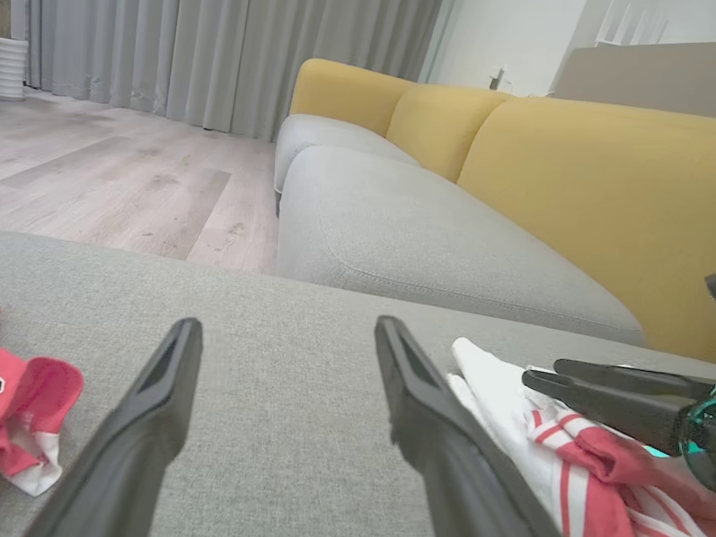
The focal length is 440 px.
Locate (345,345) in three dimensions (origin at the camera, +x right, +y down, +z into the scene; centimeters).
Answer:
(-1.0, 5.8, 33.1)

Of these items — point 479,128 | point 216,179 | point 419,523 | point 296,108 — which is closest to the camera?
point 419,523

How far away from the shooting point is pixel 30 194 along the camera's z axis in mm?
1313

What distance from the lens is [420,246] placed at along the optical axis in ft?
2.337

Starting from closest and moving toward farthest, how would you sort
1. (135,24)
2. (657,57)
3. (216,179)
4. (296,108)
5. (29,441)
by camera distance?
1. (29,441)
2. (657,57)
3. (216,179)
4. (296,108)
5. (135,24)

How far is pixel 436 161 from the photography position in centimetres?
187.6

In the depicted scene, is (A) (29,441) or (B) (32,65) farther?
(B) (32,65)

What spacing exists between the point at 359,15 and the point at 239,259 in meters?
2.707

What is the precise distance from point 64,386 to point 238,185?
6.628 feet

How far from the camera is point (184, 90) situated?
3.283 metres

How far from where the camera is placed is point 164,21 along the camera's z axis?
10.156 ft

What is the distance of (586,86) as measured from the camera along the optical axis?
1.676 meters

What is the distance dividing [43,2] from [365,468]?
158.32 inches

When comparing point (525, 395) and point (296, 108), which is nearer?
point (525, 395)

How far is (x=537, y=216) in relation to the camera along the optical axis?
3.923ft

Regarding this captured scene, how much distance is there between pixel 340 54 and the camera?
133.36 inches

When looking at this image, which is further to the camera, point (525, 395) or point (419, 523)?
point (525, 395)

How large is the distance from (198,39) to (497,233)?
3.125 metres

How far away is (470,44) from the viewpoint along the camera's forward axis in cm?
272.5

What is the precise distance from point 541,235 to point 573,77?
91.8cm

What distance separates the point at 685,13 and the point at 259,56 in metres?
2.572

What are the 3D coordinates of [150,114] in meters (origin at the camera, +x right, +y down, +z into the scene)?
(-1.619, -1.218, 3.300)

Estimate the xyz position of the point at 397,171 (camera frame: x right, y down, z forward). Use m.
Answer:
(0.108, -0.276, 1.305)
